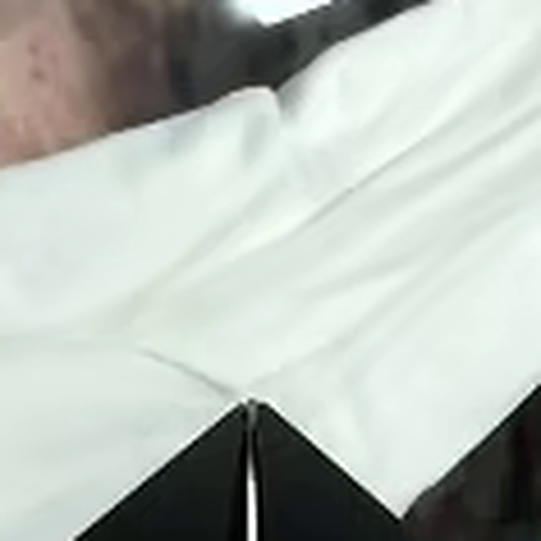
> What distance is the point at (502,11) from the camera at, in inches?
about 20.5 inches
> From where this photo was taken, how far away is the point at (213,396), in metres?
about 0.377 metres
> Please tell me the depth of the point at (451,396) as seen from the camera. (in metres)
about 0.471 metres
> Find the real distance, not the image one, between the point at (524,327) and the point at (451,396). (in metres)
about 0.066 metres
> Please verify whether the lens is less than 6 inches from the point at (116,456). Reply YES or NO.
NO
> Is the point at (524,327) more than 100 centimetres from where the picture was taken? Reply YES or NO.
NO
